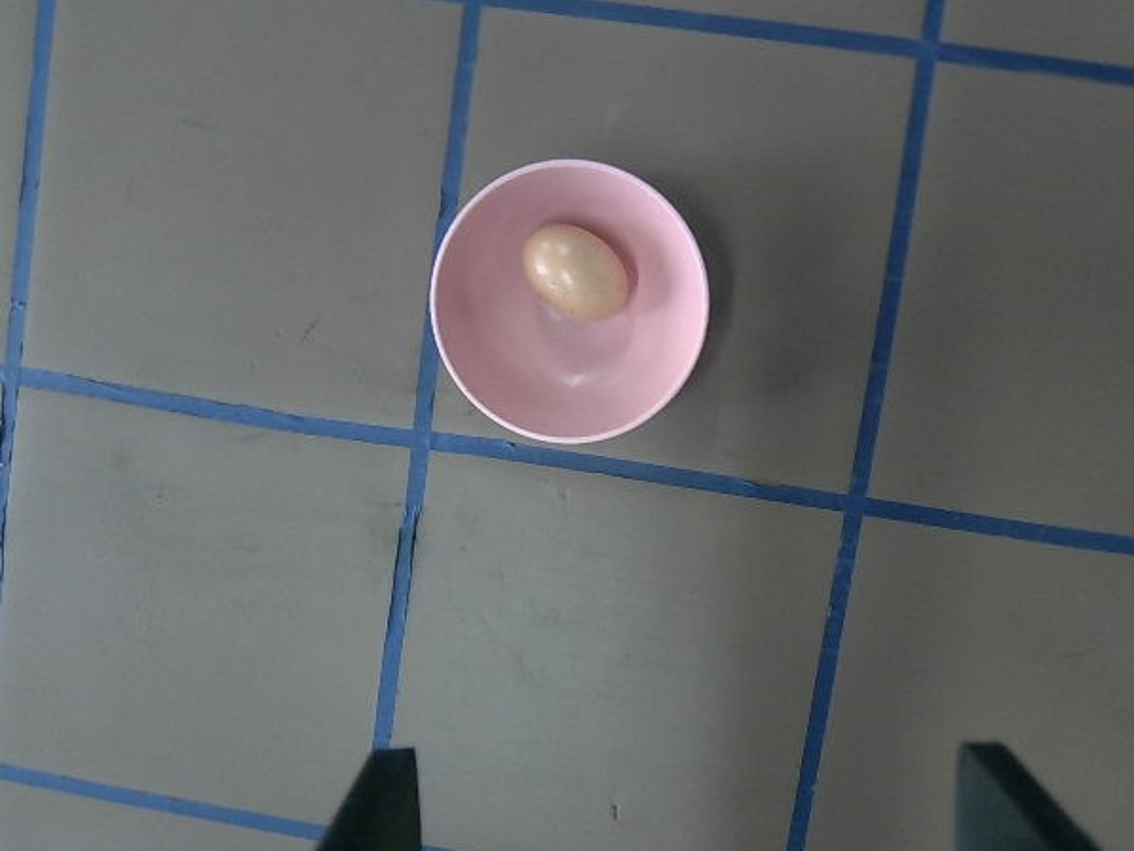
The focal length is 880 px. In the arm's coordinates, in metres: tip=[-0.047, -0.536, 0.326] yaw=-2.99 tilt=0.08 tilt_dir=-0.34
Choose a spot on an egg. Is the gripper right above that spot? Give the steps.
Egg: pixel (572, 266)
Spot straight below the gripper: (680, 517)
Gap right in the image ≈ -0.055 m
Gap up in the image ≈ 0.133 m
Image right, in the arm's axes = (cos(yaw), sin(yaw)) = (cos(-2.99), sin(-2.99)) = (-0.989, -0.151)
Image up, in the arm's axes = (-sin(yaw), cos(yaw)) = (0.151, -0.989)
Move = gap right · image right + gap up · image up = -0.055 · (-0.989, -0.151) + 0.133 · (0.151, -0.989) = (0.074, -0.123) m
Target = tip + move = (-0.047, -0.536) + (0.074, -0.123) = (0.027, -0.659) m
Length of the move = √(0.074² + (-0.123)²) = 0.144 m
Lined up (within 0.02 m)? 0.144 ≥ 0.02, so no
